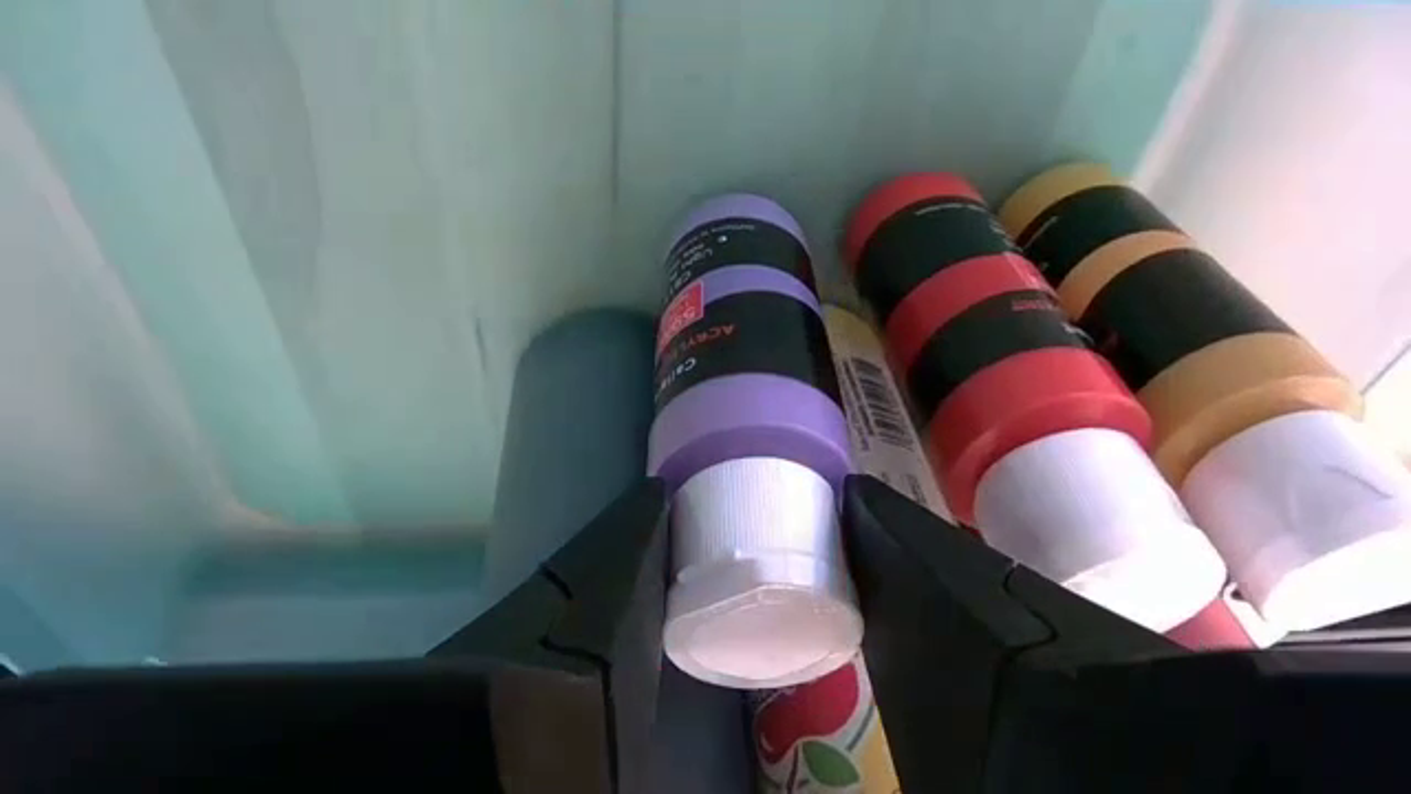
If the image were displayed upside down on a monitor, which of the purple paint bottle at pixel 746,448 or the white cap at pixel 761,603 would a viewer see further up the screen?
the white cap
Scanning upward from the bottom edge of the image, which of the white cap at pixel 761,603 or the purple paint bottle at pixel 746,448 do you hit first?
the white cap
